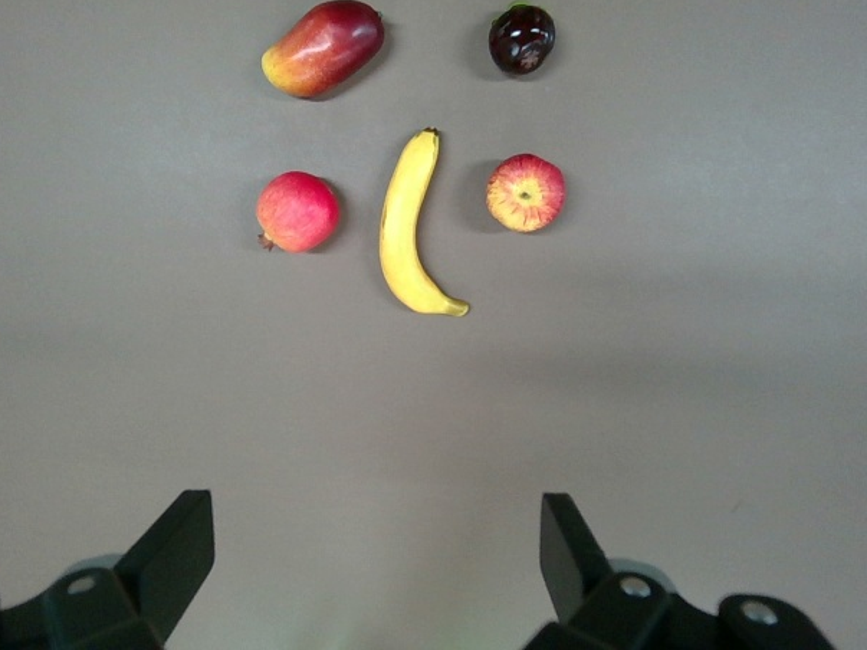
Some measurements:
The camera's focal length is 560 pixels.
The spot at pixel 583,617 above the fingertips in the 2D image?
Nope.

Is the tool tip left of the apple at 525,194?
yep

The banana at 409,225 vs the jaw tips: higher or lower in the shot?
The banana at 409,225 is higher in the shot.

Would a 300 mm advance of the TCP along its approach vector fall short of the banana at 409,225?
yep

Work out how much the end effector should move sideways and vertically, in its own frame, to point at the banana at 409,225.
Go 0.7 cm right and 11.3 cm up.

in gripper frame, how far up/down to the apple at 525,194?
Shift 13.8 cm up.

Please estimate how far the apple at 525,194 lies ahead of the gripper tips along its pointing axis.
It's 36.3 cm.

